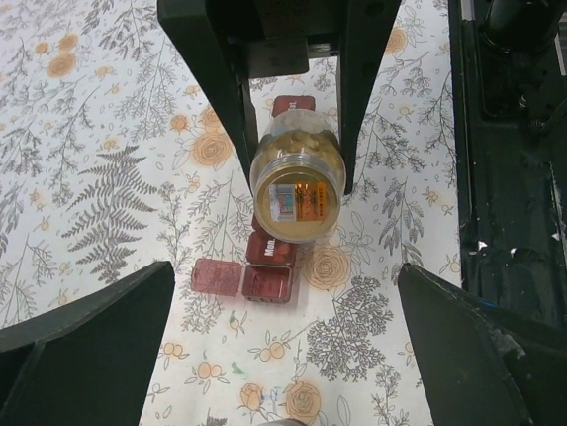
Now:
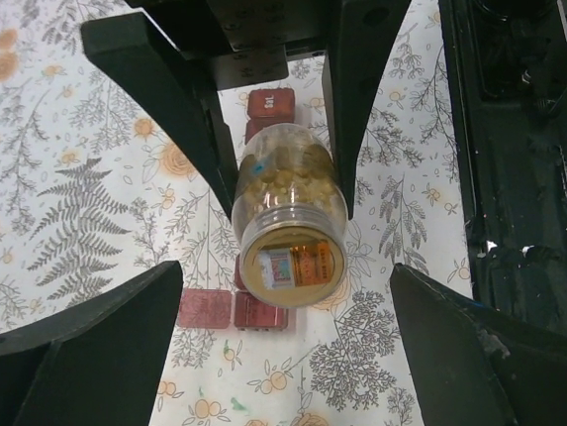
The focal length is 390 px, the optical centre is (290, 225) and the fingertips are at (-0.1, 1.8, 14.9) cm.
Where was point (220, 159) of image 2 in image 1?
[245, 127]
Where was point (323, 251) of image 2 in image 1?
[321, 190]
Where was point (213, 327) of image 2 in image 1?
[223, 294]
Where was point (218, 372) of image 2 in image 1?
[222, 339]
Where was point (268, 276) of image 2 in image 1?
[275, 209]
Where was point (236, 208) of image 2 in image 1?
[254, 163]
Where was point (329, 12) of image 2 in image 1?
[342, 11]
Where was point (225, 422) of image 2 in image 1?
[224, 384]
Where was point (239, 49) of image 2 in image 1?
[271, 37]
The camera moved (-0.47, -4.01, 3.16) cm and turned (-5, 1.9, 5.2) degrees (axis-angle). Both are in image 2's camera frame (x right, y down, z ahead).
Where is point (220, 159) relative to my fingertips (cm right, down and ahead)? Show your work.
Match in image 1: (245, 127)
Lens distortion: small
Without the rotation = (245, 127) rotated by (5, -1.9, -5.2) degrees = (220, 95)
Parallax in y = 95 - 159 = -64 px
Pixels from centre = 95 - 225 = -130 px
Depth = (focal length * move down - pixels from centre * move ahead) / parallax = (390 * (-4.01) - (-130) * 3.16) / (-64) = (-1563.9 - (-410.8)) / (-64) = -1153.1 / (-64) = 18.0 cm
Right of the camera = (x - centre x) * depth / focal length = (220 - 290) * 18.0 / 390 = -3.2 cm
Down from the camera = (y - centre y) * depth / focal length = (159 - 225) * 18.0 / 390 = -3.0 cm
From the fingertips = (right, down, depth) - fingertips = (-3.2, -3.0, 18.0) - (-0.1, 1.8, 14.9) = (-3.1, -4.8, 3.1) cm
Between the fingers? no
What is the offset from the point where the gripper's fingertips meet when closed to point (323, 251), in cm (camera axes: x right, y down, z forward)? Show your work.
Match in image 1: (321, 190)
Lens distortion: small
Without the rotation = (321, 190) rotated by (5, -1.9, -5.2) degrees = (303, 153)
Parallax in y = 153 - 251 = -98 px
Pixels from centre = 153 - 225 = -72 px
Depth = (focal length * move down - pixels from centre * move ahead) / parallax = (390 * (-4.01) - (-72) * 3.16) / (-98) = (-1563.9 - (-227.52)) / (-98) = -1336.38 / (-98) = 13.6 cm
Right of the camera = (x - centre x) * depth / focal length = (323 - 290) * 13.6 / 390 = 1.2 cm
Down from the camera = (y - centre y) * depth / focal length = (251 - 225) * 13.6 / 390 = 0.9 cm
From the fingertips = (right, down, depth) - fingertips = (1.2, 0.9, 13.6) - (-0.1, 1.8, 14.9) = (1.3, -0.9, -1.3) cm
Between the fingers? maybe
